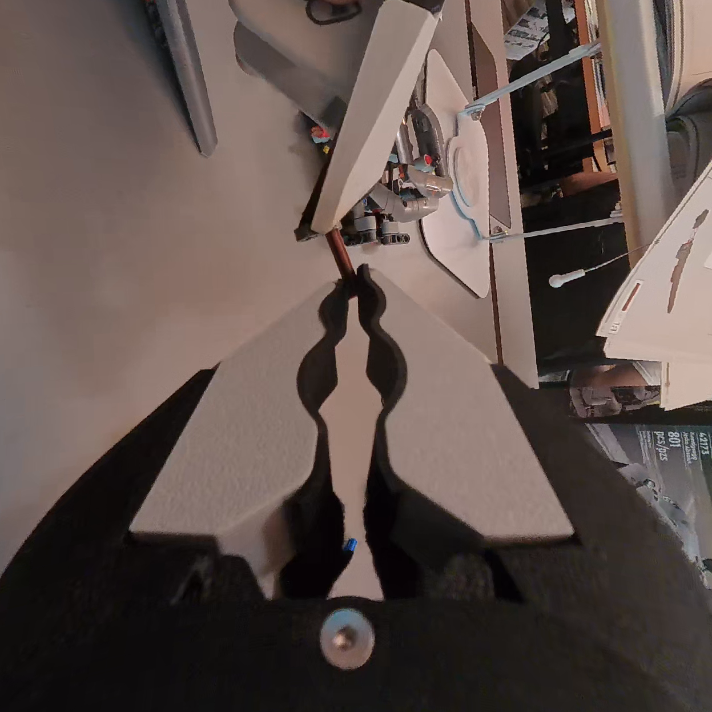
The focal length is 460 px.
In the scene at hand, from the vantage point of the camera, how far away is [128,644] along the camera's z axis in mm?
51

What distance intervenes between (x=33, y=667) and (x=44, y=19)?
0.200 metres

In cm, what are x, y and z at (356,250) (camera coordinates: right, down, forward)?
(0.0, -7.5, 31.0)

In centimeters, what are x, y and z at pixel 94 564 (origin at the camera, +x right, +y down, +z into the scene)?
(-3.4, 2.7, 6.2)

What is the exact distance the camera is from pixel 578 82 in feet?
5.491

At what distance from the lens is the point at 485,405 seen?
86 mm

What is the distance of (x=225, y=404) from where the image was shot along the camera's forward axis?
0.281 feet

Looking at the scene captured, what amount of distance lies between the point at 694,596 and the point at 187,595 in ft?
0.207

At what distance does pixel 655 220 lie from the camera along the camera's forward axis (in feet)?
1.161

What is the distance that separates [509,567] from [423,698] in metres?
0.021

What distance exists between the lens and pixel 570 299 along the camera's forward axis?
46.36 inches

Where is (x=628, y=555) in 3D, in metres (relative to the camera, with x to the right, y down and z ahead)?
(0.036, 0.026, 0.064)

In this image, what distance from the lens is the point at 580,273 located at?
0.364 meters

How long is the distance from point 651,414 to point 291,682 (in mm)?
593

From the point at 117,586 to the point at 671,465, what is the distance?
597 mm

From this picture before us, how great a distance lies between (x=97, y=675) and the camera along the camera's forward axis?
49 mm

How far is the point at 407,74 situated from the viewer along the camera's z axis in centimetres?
12.1
